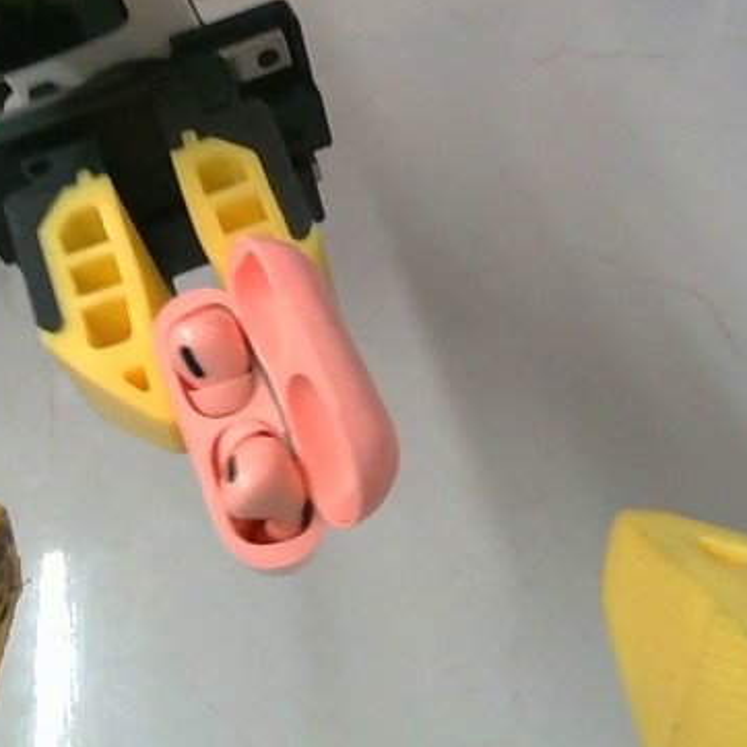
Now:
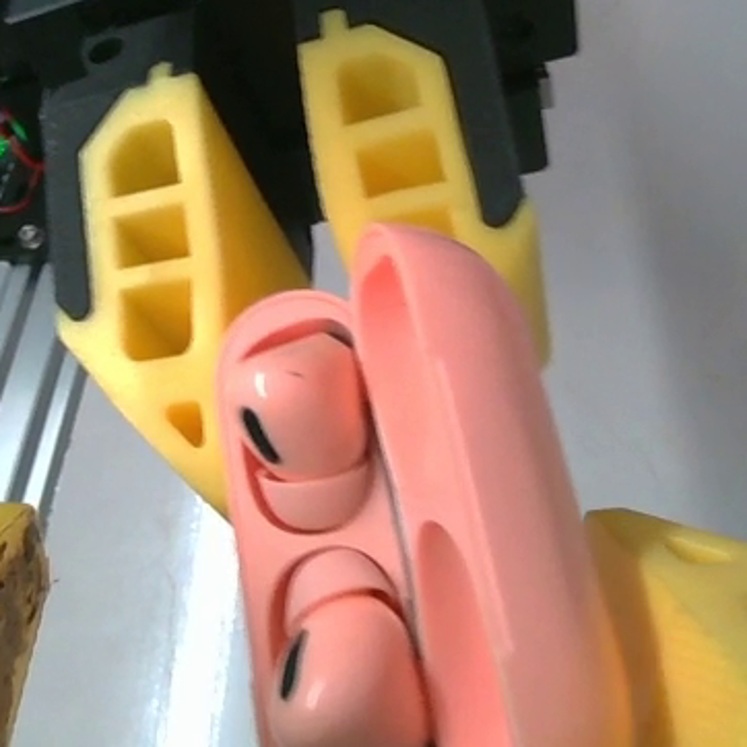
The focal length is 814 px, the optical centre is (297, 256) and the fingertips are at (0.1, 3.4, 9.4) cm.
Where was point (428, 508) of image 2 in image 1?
[292, 368]
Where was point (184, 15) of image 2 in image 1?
[89, 141]
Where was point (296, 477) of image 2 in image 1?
[215, 382]
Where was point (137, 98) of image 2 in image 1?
[70, 192]
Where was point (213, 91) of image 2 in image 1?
[116, 185]
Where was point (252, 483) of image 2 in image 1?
[187, 398]
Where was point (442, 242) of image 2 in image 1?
[276, 238]
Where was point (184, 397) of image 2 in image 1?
[133, 364]
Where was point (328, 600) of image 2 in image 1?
[243, 440]
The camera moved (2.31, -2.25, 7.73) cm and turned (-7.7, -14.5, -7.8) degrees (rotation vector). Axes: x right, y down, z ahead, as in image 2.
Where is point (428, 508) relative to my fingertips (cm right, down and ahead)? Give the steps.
In image 1: (292, 368)
Lens distortion: small
Corrected for the turn = (292, 368) rotated by (7.7, 14.5, 7.8) degrees = (493, 272)
Parallax in y = 272 - 508 = -236 px
Pixels from centre = 272 - 256 = 16 px
Depth = (focal length * move down - pixels from centre * move ahead) / parallax = (814 * (-2.25) - 16 * 7.73) / (-236) = (-1831.5 - 123.68) / (-236) = -1955.18 / (-236) = 8.3 cm
Right of the camera = (x - centre x) * depth / focal length = (428 - 297) * 8.3 / 814 = 1.3 cm
Down from the camera = (y - centre y) * depth / focal length = (508 - 256) * 8.3 / 814 = 2.6 cm
Offset = (right, down, depth) - fingertips = (1.3, 2.6, 8.3) - (0.1, 3.4, 9.4) = (1.2, -0.8, -1.1) cm
Would closing now pinch that exact spot? maybe
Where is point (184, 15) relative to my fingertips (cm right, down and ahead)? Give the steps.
In image 1: (89, 141)
Lens distortion: small
Corrected for the turn = (89, 141) rotated by (7.7, 14.5, 7.8) degrees = (321, 18)
Parallax in x = 321 - 184 = 137 px
Pixels from centre = 321 - 297 = 24 px
Depth = (focal length * move right - pixels from centre * move ahead) / parallax = (814 * 2.31 - 24 * 7.73) / 137 = (1880.34 - 185.52) / 137 = 1694.82 / 137 = 12.4 cm
Right of the camera = (x - centre x) * depth / focal length = (184 - 297) * 12.4 / 814 = -1.7 cm
Down from the camera = (y - centre y) * depth / focal length = (15 - 256) * 12.4 / 814 = -3.7 cm
Offset = (right, down, depth) - fingertips = (-1.7, -3.7, 12.4) - (0.1, 3.4, 9.4) = (-1.8, -7.1, 3.0) cm
Would closing now pinch that exact spot? no
